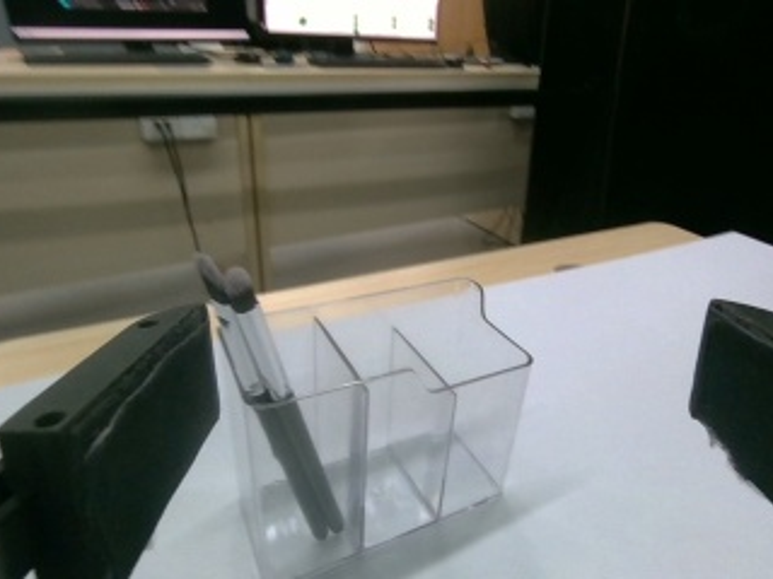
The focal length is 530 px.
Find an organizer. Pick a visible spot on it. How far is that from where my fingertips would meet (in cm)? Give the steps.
Where the fingertips would meet: at (446, 324), depth: about 11.4 cm
Organizer: at (402, 476), depth: about 22.7 cm
Forward = object depth - fingertip depth = 22.7 - 11.4 = 11.3 cm
Right of the fingertips: about -1.0 cm
Down from the fingertips: about 7.4 cm
Distance = sqrt(forward^2 + right^2 + down^2) = sqrt(11.3^2 + (-1.0)^2 + 7.4^2) = 13.5 cm
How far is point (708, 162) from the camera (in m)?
1.225
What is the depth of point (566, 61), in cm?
133.9
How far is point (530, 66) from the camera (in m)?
1.960
